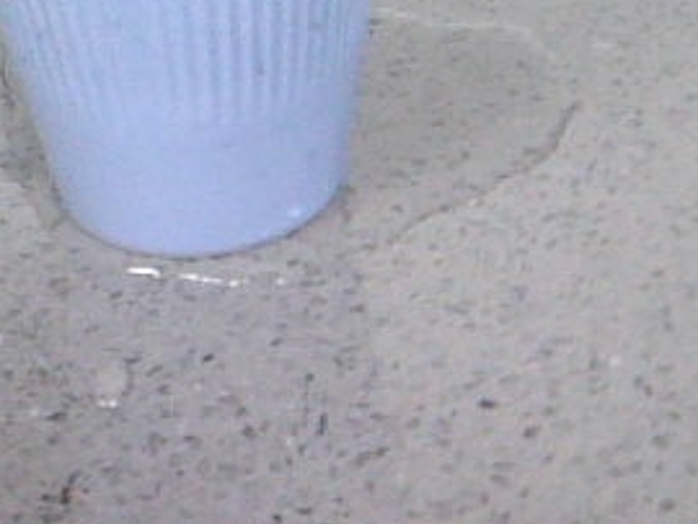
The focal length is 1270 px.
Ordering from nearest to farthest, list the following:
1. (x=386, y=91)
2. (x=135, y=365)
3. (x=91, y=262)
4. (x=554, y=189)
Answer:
1. (x=135, y=365)
2. (x=91, y=262)
3. (x=554, y=189)
4. (x=386, y=91)

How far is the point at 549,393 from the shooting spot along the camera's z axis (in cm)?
20.9

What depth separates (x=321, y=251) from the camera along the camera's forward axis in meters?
0.24

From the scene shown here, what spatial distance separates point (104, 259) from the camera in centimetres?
23.4

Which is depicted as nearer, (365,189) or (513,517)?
(513,517)

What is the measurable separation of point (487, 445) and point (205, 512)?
0.149 ft

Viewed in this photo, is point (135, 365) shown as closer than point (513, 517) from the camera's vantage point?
No

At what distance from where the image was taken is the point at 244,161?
0.21 metres

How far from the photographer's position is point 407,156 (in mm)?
262

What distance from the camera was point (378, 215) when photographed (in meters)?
0.25

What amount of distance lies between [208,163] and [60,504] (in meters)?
0.06

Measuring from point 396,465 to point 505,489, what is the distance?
0.02 metres

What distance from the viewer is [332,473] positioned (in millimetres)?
194

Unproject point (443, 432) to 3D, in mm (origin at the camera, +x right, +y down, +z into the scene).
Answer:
(15, 27, 202)

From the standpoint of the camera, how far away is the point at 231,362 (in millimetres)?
213

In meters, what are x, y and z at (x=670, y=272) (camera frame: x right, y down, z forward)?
(0.058, 0.002, 0.235)

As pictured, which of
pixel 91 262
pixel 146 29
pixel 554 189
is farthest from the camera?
pixel 554 189

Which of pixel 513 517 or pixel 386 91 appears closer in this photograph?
pixel 513 517

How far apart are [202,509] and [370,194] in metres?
0.09

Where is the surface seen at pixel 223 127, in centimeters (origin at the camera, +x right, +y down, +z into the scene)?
(-2.0, -2.2, 20.3)

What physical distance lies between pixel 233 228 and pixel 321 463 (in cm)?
5.1

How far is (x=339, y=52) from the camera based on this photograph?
0.699 feet

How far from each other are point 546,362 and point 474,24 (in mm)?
120
